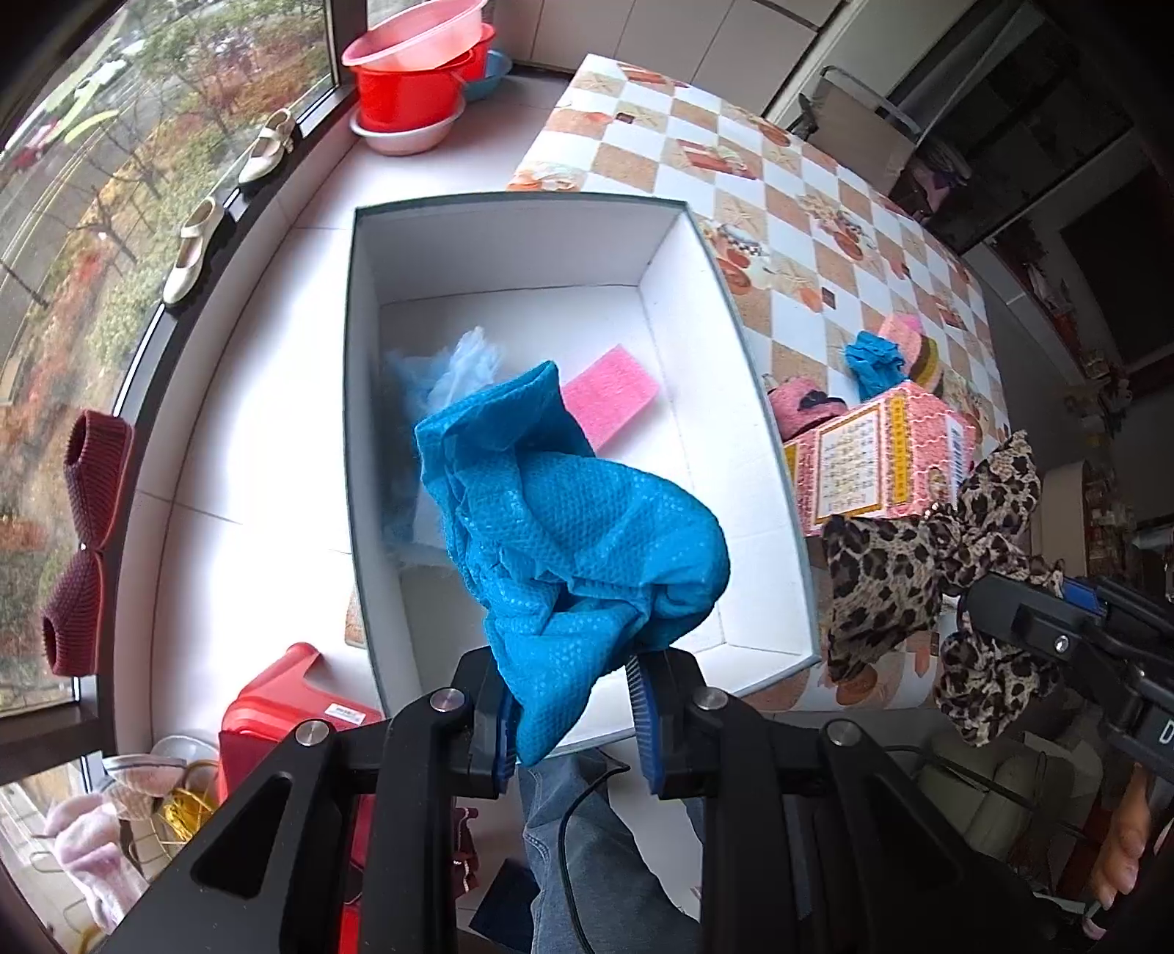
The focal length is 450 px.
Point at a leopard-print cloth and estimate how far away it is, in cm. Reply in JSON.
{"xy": [894, 571], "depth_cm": 9.9}
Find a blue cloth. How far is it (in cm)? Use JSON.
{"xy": [874, 359], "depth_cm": 33.0}
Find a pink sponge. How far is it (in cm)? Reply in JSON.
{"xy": [613, 389], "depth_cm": 28.1}
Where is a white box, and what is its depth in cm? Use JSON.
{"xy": [572, 276], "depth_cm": 30.1}
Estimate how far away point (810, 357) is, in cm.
36.1
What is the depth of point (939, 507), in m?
0.118
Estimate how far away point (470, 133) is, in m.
0.987
